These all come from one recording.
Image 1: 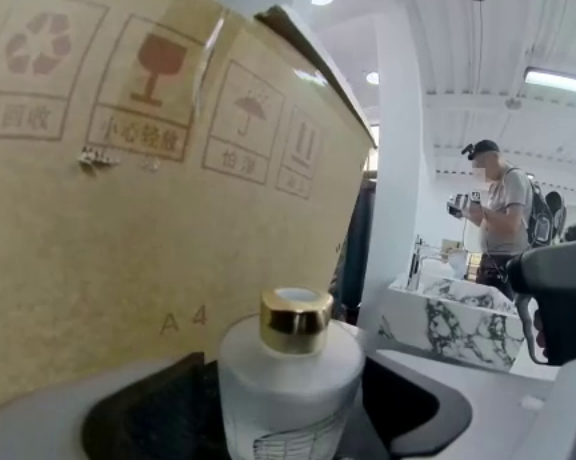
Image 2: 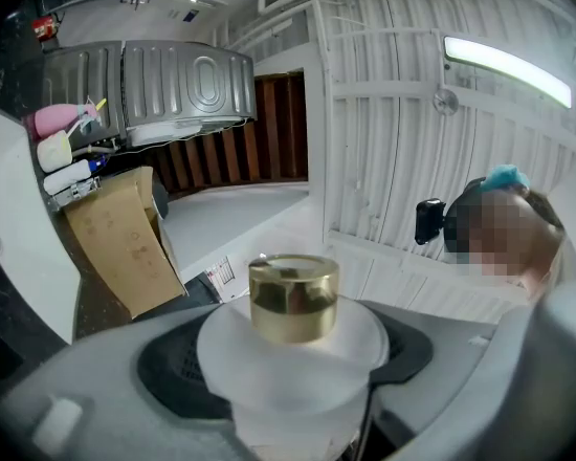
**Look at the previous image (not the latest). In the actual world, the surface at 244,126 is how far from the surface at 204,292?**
122 mm.

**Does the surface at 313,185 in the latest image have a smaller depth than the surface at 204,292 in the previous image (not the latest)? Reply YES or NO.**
NO.

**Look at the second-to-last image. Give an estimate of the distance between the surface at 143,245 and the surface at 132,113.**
72 mm.

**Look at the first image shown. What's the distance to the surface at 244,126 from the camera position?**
133 mm.

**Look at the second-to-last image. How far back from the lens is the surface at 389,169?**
1143 mm.

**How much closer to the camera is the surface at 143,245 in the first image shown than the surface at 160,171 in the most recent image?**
1860 mm.

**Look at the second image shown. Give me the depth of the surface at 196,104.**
696 mm.

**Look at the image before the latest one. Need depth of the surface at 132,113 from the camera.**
83 mm.

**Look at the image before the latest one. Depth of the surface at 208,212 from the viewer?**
130 mm.

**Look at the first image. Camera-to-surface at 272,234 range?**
179 mm.

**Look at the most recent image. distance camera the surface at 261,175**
2096 mm.

